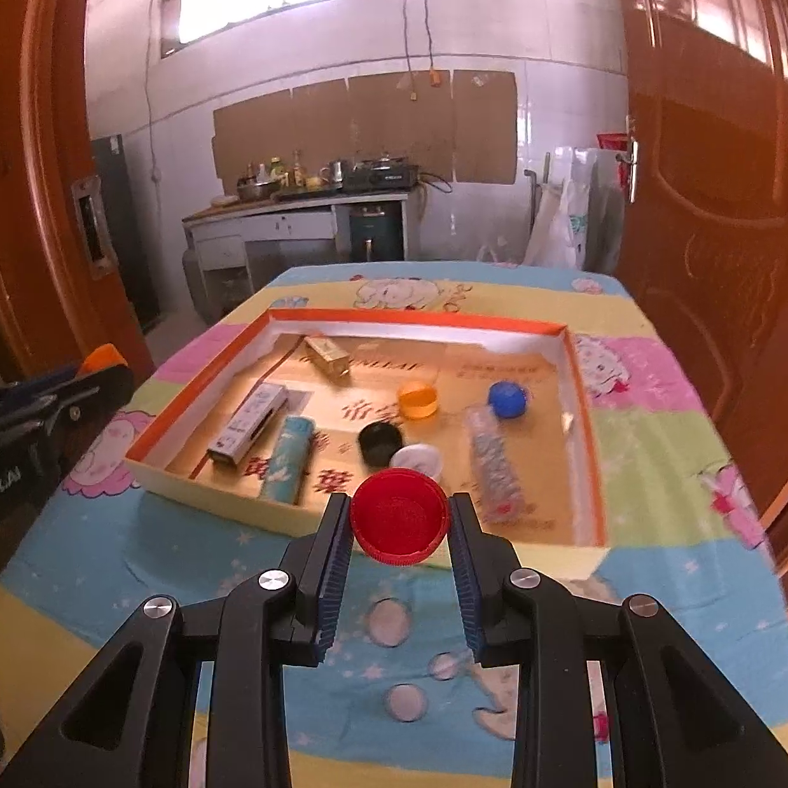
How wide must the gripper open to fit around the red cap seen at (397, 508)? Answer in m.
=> 0.030 m
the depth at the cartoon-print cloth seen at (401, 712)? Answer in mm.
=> 130 mm
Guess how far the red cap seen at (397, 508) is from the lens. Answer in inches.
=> 4.7 in
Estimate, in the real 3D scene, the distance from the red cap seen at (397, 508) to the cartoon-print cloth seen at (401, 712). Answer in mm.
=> 101 mm
